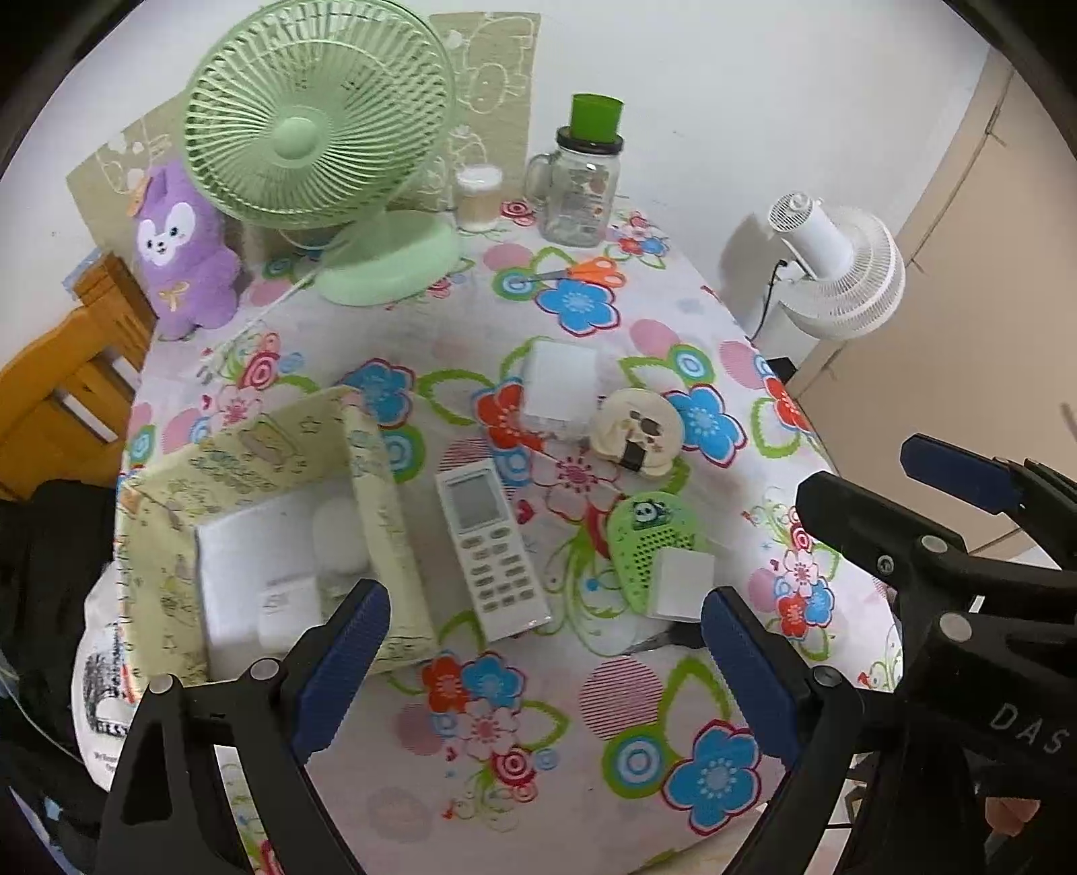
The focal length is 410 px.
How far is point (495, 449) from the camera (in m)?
0.318
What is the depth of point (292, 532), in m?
0.266
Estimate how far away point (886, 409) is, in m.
0.944
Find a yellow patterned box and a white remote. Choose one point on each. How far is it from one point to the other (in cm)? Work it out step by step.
Yellow patterned box: at (323, 435), depth: about 23.7 cm
White remote: at (506, 593), depth: about 25.4 cm
Offset across the image: about 15.4 cm
Depth offset = 25.4 - 23.7 = 1.7 cm
Distance = sqrt(offset across the image^2 + depth offset^2) = sqrt(15.4^2 + 1.7^2) = 15.5 cm
